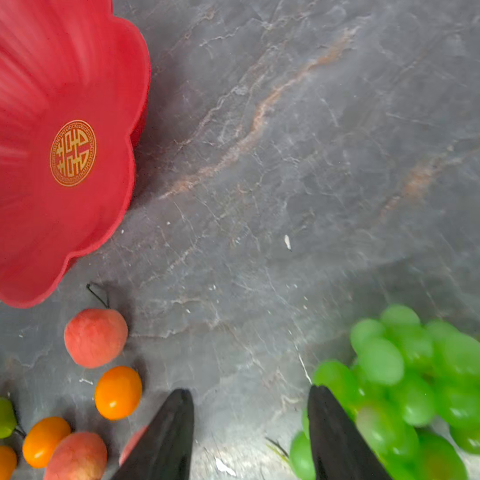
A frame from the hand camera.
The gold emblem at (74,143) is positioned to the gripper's left.
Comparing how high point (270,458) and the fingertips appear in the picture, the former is lower.
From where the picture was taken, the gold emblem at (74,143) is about 28.1cm away.
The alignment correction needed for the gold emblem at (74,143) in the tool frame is 16.8cm left and 3.4cm up.
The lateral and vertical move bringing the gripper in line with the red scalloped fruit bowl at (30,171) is 22.5cm left and 0.6cm up.
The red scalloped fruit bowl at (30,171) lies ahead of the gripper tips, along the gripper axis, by 23.1cm.
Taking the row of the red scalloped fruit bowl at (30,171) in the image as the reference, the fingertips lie below it.
